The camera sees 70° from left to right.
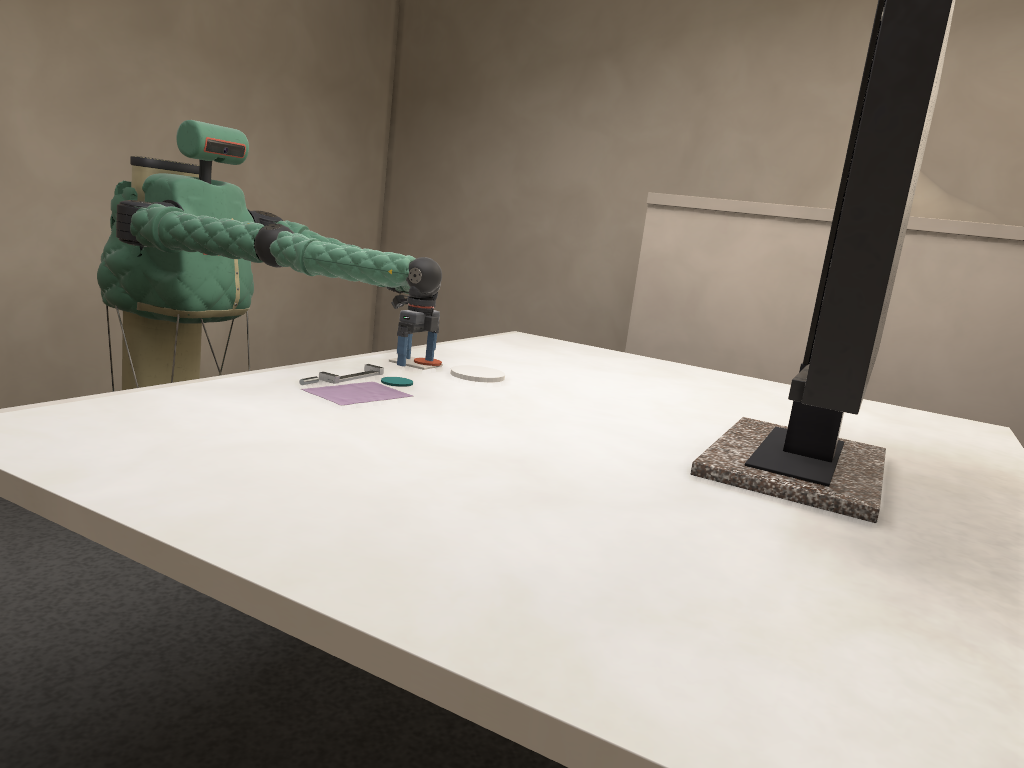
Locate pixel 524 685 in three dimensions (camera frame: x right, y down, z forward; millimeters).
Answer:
(12, 299, 724)

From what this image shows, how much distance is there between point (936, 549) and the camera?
1219mm

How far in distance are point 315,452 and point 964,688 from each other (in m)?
1.022

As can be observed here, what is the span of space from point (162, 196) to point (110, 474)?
1.489m

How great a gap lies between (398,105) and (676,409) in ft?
11.288

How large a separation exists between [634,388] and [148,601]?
5.112 ft

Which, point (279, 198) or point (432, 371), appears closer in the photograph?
point (432, 371)

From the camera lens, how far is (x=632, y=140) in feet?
13.097

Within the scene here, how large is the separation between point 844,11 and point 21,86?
3559 mm

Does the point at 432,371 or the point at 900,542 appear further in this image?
the point at 432,371

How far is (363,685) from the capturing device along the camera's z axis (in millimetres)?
1856

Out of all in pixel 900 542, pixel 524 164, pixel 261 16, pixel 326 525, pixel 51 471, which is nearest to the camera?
pixel 326 525

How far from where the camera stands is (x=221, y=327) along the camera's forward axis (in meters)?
3.862

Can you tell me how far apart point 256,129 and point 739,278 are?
8.380 ft

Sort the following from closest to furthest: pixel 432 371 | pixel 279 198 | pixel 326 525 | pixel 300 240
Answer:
pixel 326 525 < pixel 300 240 < pixel 432 371 < pixel 279 198

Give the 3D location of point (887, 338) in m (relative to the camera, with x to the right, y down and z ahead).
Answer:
(1.537, -0.186, 2.986)

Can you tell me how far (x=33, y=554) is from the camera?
2289 millimetres

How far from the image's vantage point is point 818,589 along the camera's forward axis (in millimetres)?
1016

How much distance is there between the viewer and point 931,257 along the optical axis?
2.876 metres

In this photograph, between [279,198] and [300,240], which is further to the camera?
[279,198]

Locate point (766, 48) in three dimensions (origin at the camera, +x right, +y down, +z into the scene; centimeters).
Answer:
(126.2, -166.3, 361.8)

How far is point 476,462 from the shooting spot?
137.3cm

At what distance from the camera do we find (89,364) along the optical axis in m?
3.261
